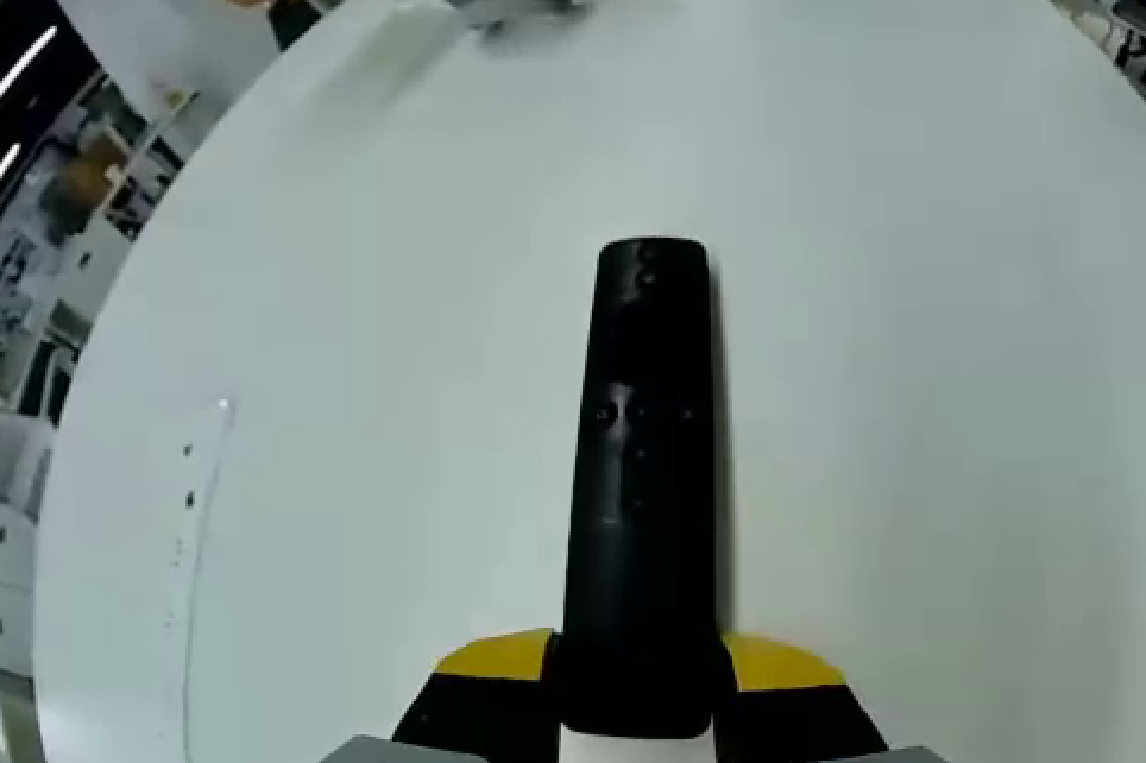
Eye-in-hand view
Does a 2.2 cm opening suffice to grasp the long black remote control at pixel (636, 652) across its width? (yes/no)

No

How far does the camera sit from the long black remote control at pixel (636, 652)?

Depth: 10 cm.

